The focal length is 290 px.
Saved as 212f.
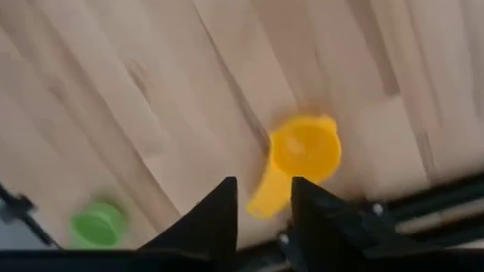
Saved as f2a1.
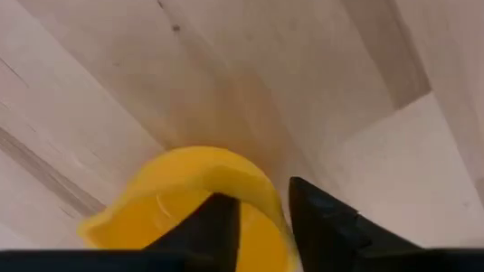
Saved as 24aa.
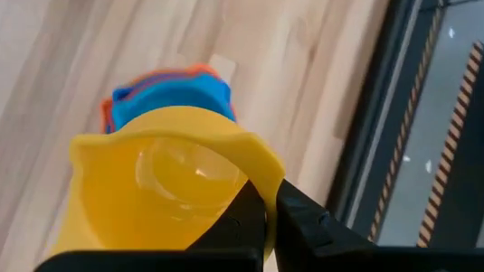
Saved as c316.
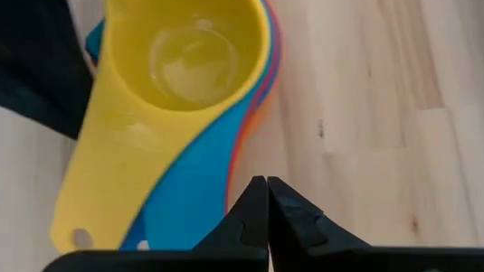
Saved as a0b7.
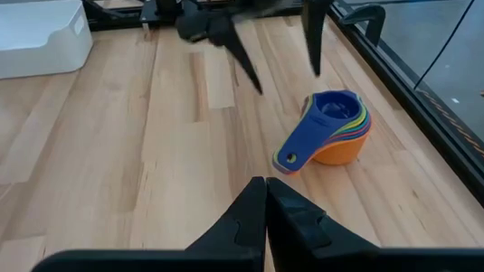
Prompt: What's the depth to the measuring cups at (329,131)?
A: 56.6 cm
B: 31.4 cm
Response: B: 31.4 cm

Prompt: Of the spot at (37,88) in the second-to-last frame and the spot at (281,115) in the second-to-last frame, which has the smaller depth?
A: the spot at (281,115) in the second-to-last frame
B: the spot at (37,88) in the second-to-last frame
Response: B: the spot at (37,88) in the second-to-last frame

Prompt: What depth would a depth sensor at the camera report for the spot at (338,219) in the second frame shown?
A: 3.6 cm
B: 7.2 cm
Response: B: 7.2 cm

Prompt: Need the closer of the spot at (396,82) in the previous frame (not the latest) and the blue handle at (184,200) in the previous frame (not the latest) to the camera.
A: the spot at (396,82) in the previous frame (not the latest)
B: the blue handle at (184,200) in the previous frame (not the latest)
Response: B: the blue handle at (184,200) in the previous frame (not the latest)

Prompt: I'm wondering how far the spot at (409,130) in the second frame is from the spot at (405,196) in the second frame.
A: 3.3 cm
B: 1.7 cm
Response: A: 3.3 cm

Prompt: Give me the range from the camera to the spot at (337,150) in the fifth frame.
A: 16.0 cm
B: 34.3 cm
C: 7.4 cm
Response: B: 34.3 cm

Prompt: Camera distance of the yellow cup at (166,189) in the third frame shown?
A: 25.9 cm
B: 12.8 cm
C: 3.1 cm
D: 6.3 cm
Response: B: 12.8 cm

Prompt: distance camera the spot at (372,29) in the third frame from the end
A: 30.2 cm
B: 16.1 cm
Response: A: 30.2 cm

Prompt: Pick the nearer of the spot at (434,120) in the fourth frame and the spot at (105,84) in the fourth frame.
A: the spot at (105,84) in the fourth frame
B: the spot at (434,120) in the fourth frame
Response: A: the spot at (105,84) in the fourth frame

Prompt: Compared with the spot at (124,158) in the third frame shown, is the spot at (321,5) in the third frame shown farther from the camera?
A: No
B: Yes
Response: B: Yes

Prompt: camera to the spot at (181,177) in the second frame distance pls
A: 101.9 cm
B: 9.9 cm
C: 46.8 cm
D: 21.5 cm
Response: B: 9.9 cm

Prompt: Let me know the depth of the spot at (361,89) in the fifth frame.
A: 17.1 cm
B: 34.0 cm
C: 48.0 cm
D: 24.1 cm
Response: C: 48.0 cm

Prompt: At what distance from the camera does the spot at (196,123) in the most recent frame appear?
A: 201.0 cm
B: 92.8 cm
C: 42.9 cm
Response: C: 42.9 cm

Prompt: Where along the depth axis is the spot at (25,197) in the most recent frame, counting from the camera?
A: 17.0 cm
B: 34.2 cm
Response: B: 34.2 cm

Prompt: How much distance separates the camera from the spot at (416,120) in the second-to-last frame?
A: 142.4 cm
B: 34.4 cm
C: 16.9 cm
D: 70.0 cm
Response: C: 16.9 cm

